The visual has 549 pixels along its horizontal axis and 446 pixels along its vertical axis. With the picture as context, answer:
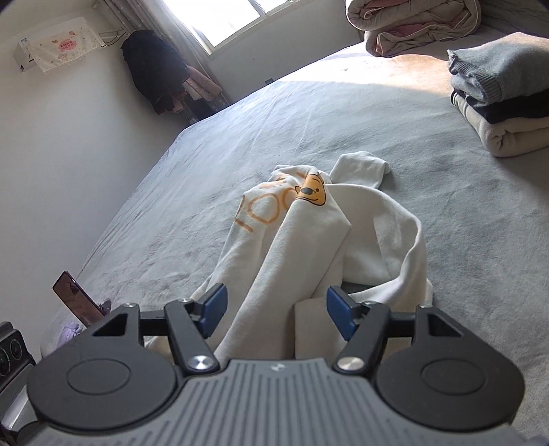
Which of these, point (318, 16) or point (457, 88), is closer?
point (457, 88)

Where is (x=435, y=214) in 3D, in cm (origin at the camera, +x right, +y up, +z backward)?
(16.8, 1.4, -23.1)

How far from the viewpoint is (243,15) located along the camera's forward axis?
189.3 centimetres

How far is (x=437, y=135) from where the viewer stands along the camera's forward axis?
0.300 meters

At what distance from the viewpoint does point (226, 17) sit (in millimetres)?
1921

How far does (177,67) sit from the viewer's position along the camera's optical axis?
1.982m

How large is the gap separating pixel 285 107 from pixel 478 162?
671 mm

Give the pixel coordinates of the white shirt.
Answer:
(309, 240)

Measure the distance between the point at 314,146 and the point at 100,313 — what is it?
61.7cm

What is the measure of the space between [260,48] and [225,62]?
40.4 cm

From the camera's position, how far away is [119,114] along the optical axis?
1.905 meters

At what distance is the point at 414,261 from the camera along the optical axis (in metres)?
0.141

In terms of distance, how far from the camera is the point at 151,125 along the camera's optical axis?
2224 mm

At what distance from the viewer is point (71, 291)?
45.3 cm

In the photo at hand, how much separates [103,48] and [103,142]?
1.177m

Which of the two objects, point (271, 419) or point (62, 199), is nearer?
point (271, 419)

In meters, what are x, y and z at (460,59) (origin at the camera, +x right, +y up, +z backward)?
(0.231, 0.211, -0.203)

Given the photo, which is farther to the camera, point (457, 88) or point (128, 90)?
point (128, 90)

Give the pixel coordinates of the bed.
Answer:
(240, 137)
